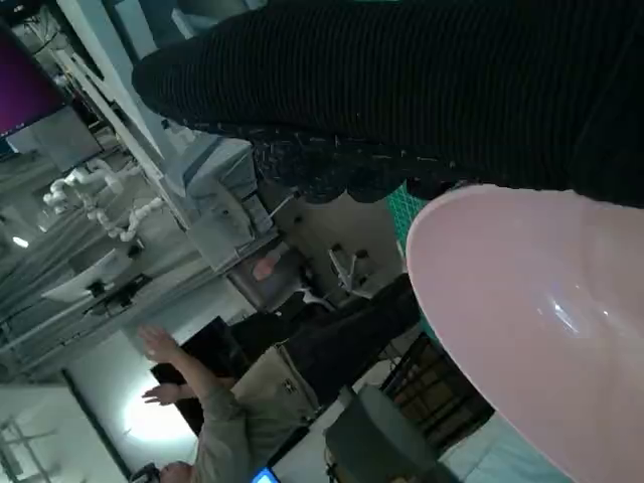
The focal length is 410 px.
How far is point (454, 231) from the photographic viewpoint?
0.193m

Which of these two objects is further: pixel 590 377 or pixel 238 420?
pixel 238 420

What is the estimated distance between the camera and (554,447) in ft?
0.700

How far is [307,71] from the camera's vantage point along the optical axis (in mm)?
64

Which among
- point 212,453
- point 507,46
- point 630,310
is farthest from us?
point 212,453

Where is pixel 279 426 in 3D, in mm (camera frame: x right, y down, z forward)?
(-139, 620, 1344)

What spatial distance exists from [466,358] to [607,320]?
2.98 inches

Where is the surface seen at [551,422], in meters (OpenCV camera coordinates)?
(0.125, 0.099, 0.218)

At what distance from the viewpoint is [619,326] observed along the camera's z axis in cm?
21.1

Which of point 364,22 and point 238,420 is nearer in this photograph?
point 364,22

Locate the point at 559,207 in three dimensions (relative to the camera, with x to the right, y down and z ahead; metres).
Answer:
(0.110, -0.015, 0.186)

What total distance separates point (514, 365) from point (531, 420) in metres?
0.029

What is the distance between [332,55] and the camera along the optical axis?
6.2cm

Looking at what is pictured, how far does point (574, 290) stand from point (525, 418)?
0.076 metres

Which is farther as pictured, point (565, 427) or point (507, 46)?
point (565, 427)

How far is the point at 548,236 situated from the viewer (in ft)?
0.662

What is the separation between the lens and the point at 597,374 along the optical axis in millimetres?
217

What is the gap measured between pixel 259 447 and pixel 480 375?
1.252 meters

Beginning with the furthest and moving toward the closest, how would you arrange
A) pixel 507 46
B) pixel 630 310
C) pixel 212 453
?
pixel 212 453
pixel 630 310
pixel 507 46

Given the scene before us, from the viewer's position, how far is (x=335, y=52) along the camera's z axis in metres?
0.061

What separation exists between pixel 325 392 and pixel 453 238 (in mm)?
1374

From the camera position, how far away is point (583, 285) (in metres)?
0.213
